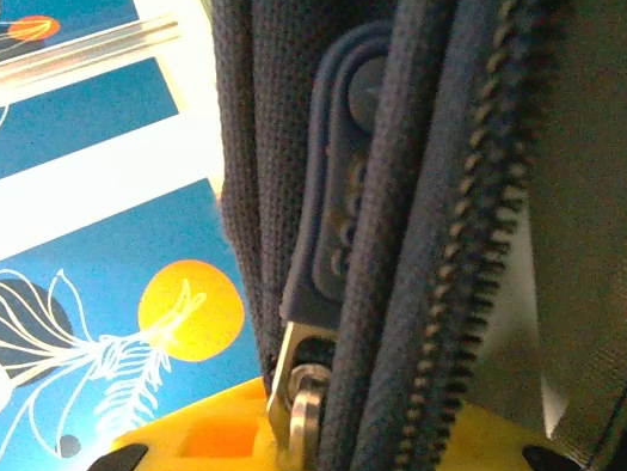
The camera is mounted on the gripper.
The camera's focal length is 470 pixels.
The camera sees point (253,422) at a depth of 2.8 inches.
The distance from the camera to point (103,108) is 28.3 inches.
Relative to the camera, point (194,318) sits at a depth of 29.7 inches.
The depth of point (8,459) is 27.4 inches.
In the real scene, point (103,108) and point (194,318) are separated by 14.0 inches, point to point.
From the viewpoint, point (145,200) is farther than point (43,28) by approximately 4.9 inches.
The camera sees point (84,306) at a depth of 28.2 inches.
